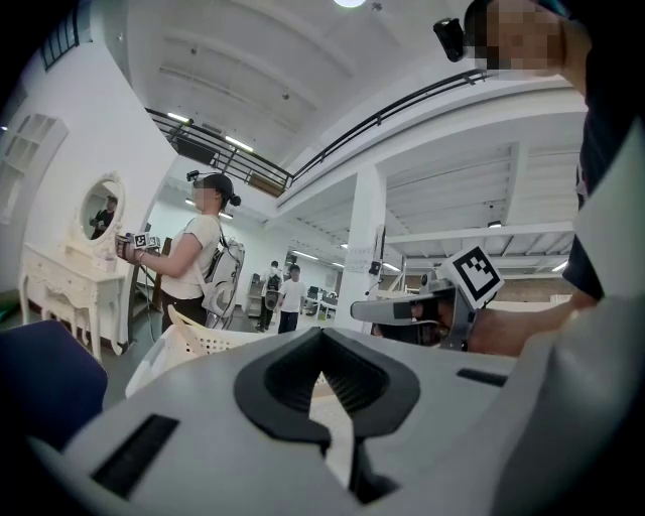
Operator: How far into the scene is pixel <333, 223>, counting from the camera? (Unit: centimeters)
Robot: 361.8 centimeters
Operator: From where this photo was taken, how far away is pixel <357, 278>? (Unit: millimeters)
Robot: 1176 millimeters
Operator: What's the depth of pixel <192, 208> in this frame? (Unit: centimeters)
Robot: 307.0 centimeters
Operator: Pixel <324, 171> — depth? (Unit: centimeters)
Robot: 196.2 centimeters
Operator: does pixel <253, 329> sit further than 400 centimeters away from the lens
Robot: No
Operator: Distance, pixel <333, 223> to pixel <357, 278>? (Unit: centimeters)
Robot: 263.6 centimeters
